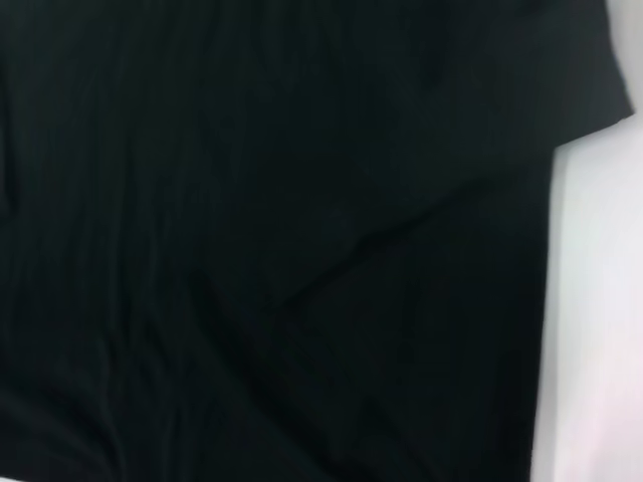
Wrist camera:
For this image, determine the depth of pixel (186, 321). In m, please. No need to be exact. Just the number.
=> 0.31
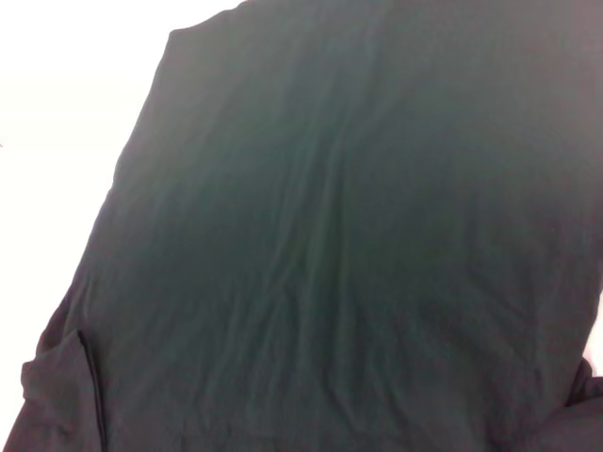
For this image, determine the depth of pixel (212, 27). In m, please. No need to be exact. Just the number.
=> 0.69
